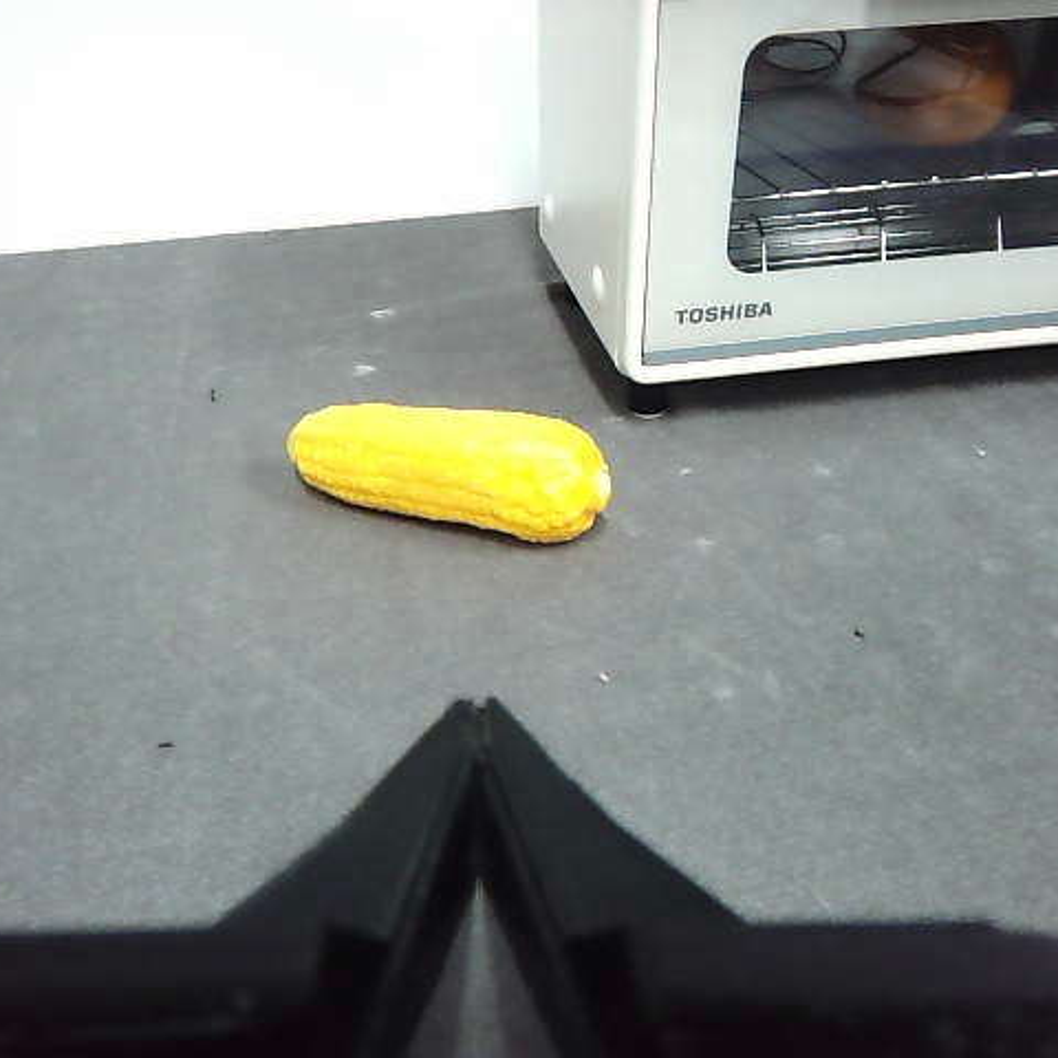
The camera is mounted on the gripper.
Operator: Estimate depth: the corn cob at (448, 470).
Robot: 0.363 m or so.
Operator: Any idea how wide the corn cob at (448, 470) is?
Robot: That'd be about 0.041 m.
